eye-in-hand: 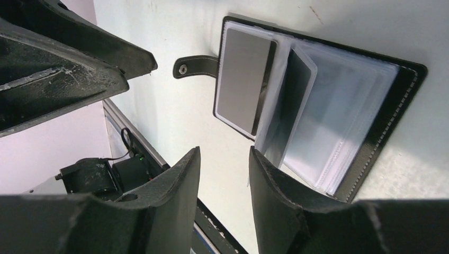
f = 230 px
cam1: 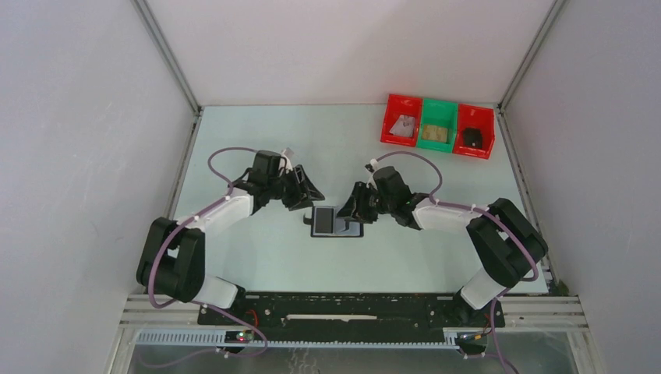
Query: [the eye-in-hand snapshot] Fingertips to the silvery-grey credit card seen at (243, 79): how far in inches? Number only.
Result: 3.3
